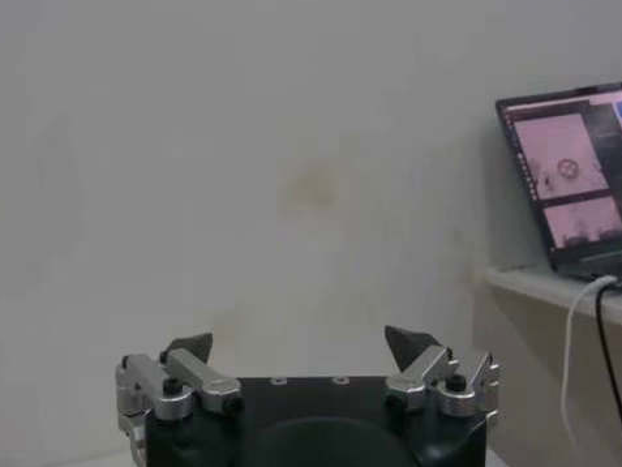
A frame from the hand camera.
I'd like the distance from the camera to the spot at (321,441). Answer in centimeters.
12.8 centimeters

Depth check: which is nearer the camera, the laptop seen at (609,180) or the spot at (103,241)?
the spot at (103,241)

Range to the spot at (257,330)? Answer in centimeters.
61.6 centimeters

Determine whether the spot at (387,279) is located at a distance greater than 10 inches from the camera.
yes

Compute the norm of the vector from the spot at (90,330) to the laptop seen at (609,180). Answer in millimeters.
772 millimeters

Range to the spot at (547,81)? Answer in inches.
27.9 inches

